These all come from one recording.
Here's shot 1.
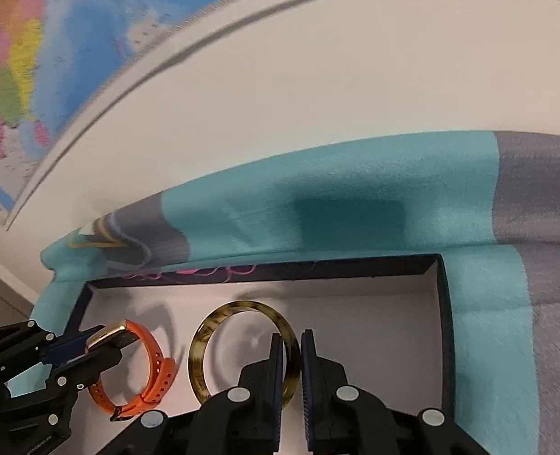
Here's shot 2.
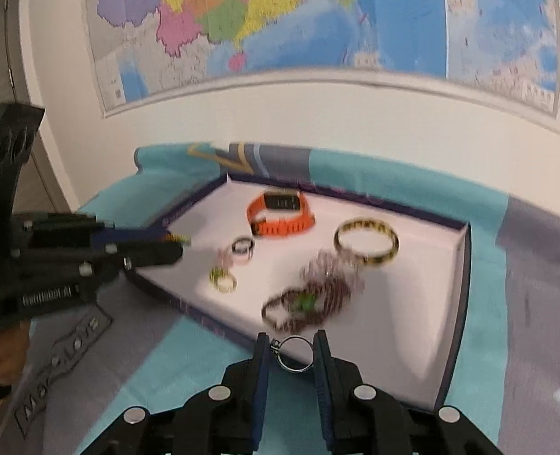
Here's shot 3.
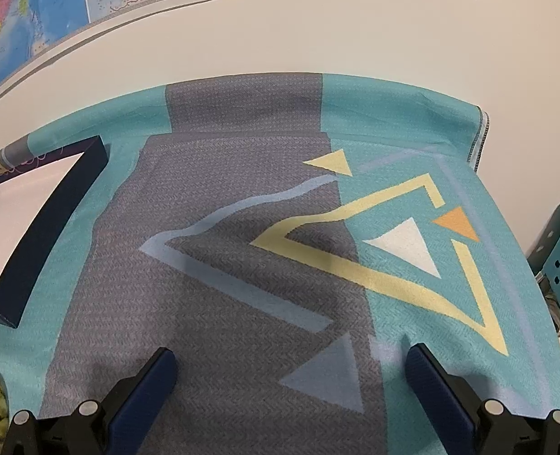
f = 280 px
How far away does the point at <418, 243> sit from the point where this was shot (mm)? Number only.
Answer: 144
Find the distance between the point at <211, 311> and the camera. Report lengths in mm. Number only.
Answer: 122
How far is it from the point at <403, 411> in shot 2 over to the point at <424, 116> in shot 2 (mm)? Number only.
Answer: 302
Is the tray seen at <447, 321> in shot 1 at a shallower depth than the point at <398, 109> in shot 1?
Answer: Yep
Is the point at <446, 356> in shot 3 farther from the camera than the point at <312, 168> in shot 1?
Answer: Nope
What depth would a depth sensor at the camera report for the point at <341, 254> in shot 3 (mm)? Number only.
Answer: 140
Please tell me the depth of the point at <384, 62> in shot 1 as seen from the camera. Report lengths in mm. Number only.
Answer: 127
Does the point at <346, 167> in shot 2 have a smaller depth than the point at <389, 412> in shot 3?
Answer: Nope
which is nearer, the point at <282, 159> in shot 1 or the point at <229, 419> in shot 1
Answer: point at <229, 419> in shot 1
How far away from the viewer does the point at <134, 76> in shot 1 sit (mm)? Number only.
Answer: 160
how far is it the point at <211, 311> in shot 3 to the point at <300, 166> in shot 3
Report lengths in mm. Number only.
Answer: 123
